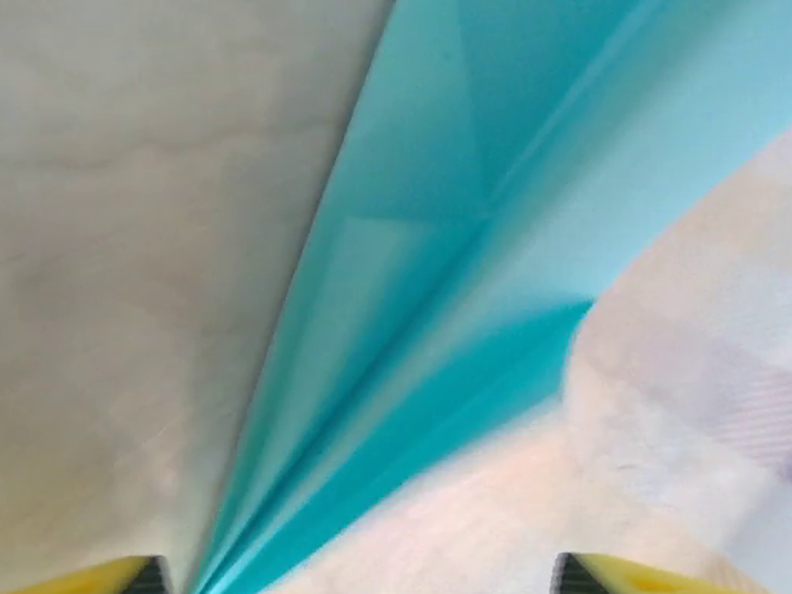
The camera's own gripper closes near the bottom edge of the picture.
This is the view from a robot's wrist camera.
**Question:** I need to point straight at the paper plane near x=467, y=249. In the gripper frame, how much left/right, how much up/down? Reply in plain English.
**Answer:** To center the paper plane near x=467, y=249 on the tool axis, the gripper moves 2.0 centimeters to the right and 4.1 centimeters up.

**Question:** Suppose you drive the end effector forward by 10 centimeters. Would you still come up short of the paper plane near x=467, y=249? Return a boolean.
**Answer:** False

